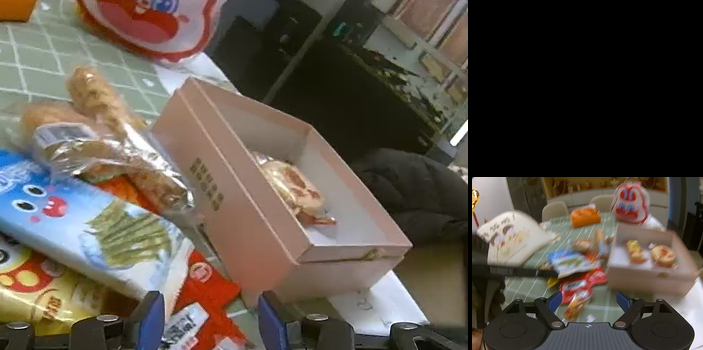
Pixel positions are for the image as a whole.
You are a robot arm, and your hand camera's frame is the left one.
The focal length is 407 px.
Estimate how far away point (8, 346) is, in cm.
7.9
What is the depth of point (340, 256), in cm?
28.4
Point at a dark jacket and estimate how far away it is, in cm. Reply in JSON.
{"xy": [453, 213], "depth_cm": 68.0}
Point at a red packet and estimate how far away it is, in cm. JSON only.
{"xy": [204, 332], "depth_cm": 22.5}
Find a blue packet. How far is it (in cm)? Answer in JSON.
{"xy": [57, 218], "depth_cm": 19.1}
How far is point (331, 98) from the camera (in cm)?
222.7
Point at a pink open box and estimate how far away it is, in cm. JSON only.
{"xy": [263, 235], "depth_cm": 27.1}
